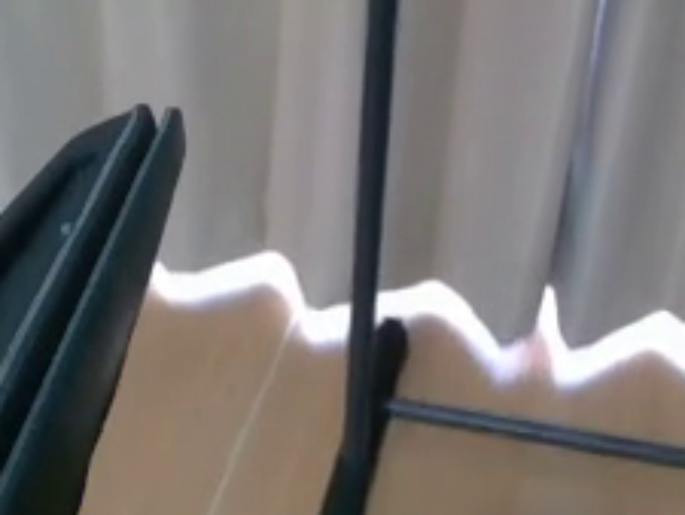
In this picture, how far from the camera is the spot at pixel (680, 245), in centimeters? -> 101.3 centimeters
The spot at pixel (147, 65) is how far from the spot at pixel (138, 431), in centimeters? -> 36.2 centimeters
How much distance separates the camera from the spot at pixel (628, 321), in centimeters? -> 108.6 centimeters
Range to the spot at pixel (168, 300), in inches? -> 45.8 inches
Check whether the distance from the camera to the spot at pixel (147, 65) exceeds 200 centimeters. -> no
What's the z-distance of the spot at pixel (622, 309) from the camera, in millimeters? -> 1070 millimeters
